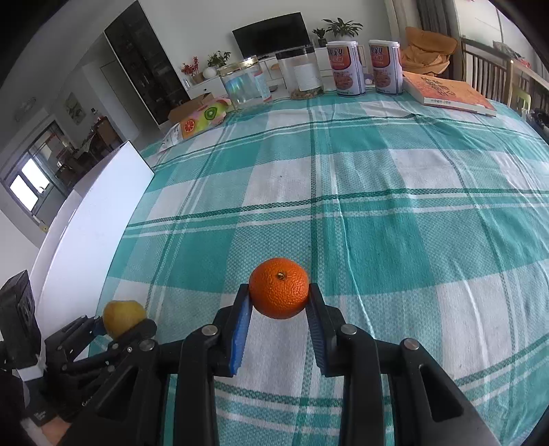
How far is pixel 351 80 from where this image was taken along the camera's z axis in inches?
12.28

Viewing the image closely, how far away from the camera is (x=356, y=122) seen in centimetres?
27.4

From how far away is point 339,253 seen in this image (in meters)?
0.166

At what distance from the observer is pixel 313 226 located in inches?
7.41

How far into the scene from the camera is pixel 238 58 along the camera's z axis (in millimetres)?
1986

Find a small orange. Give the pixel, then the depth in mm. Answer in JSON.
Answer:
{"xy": [279, 287], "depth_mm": 106}

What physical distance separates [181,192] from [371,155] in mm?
272

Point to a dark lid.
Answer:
[295,53]

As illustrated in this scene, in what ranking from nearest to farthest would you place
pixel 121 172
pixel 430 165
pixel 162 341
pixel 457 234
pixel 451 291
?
pixel 451 291 → pixel 457 234 → pixel 162 341 → pixel 430 165 → pixel 121 172

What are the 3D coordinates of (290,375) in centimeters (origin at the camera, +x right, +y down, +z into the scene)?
(0.9, 9.6, 12.3)

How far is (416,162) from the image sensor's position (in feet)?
0.644

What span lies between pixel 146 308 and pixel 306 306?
0.613 feet

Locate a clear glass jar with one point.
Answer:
[242, 86]

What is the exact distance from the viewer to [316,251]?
6.85 inches

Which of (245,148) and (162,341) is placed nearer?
(162,341)

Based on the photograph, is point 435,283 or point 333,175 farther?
point 333,175

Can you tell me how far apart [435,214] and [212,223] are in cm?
23.4

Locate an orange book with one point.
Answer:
[446, 91]

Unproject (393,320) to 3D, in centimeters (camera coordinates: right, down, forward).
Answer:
(8.1, 5.9, 12.4)

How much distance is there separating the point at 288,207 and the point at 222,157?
0.575 feet

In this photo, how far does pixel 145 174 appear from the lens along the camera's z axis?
0.354m
